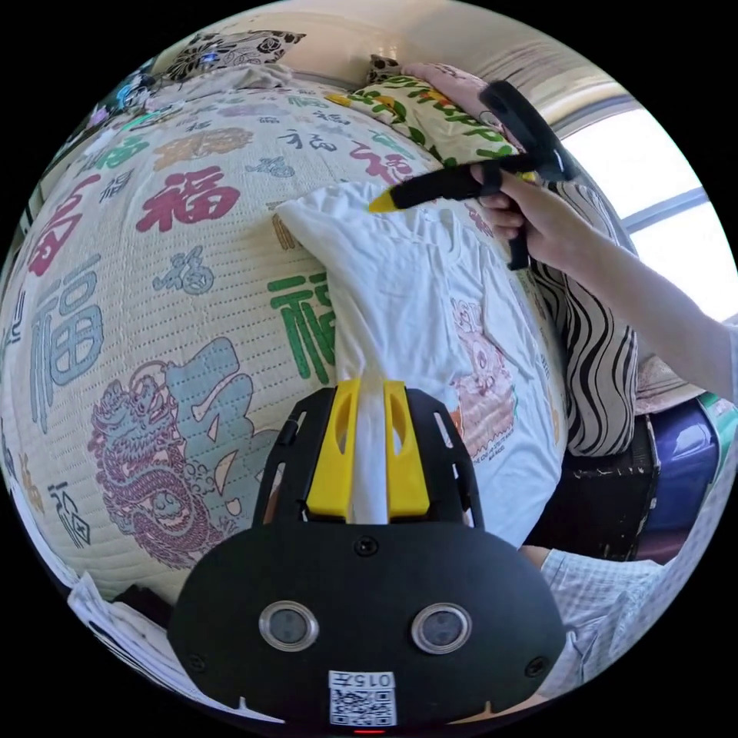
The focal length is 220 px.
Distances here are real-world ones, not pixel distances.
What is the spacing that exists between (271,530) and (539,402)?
0.532 meters

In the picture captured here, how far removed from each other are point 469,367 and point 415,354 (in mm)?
94

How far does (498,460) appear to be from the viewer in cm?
28.3

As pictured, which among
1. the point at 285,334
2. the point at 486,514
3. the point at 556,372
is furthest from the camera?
the point at 556,372

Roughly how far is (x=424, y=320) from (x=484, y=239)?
0.429m

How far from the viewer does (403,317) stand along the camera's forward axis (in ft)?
0.778

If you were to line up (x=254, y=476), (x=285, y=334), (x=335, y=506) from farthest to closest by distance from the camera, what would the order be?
(x=285, y=334) > (x=254, y=476) > (x=335, y=506)

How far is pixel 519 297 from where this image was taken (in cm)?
47.7

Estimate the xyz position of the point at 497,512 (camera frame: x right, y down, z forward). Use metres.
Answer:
(0.197, 0.211, 0.267)

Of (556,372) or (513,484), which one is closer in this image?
(513,484)

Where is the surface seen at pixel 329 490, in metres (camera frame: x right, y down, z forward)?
(-0.014, 0.037, 0.066)

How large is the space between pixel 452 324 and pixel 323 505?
10.86 inches

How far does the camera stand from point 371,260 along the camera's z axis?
22.9 cm

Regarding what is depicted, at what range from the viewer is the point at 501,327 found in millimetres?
343

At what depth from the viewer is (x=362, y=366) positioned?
0.191 meters

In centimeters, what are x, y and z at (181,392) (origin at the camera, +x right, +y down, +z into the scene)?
(-14.4, 1.1, 12.5)

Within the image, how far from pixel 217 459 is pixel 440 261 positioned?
0.357m

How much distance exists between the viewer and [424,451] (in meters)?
0.079

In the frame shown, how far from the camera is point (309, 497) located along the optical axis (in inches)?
2.46

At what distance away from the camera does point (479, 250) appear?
0.389m

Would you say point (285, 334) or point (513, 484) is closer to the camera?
point (285, 334)

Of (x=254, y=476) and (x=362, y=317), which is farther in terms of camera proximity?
(x=362, y=317)

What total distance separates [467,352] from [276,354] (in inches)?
9.57
